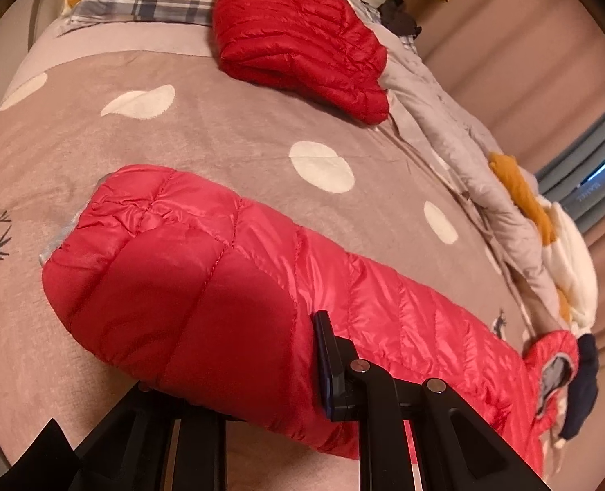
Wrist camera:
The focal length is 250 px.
The depth gap between the point at 232,187 and the farther point at 404,265 is 1.9 inches.
When the point at 327,223 and the point at 347,399 are compared by camera distance, the farther is the point at 327,223.
The point at 428,66 has a depth from the camera of 36.3 inches.
